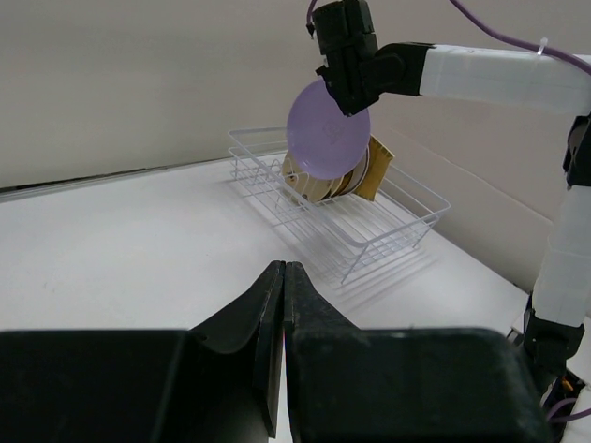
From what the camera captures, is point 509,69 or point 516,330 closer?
point 509,69

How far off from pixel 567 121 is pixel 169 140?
0.813 metres

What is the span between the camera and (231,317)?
0.285 ft

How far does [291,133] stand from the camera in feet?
2.379

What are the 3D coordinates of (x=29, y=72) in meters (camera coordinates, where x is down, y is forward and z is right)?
(-0.239, 0.591, -0.428)

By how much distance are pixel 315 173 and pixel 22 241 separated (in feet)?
1.638

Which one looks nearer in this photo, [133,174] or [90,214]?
[90,214]

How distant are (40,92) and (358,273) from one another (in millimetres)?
636

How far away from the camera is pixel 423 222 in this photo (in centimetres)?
83.7

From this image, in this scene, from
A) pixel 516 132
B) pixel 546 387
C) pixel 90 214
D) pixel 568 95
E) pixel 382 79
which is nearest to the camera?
pixel 568 95

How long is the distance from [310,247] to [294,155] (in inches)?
7.29

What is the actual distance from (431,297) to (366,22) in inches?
19.14

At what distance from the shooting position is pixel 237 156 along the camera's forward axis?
87.7cm

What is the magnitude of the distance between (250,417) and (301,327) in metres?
0.020

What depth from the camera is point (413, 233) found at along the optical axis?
2.781 feet

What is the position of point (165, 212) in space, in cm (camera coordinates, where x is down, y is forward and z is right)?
(-1.8, 69.9, -24.8)

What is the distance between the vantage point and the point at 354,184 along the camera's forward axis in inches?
32.72

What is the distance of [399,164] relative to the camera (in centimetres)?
96.7

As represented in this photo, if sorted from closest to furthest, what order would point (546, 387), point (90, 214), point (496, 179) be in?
1. point (546, 387)
2. point (90, 214)
3. point (496, 179)

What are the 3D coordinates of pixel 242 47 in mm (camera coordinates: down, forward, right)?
(-393, 831, -121)

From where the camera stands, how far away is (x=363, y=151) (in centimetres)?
67.5

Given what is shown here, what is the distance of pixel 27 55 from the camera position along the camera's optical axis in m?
0.578

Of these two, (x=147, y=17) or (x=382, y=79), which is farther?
(x=147, y=17)
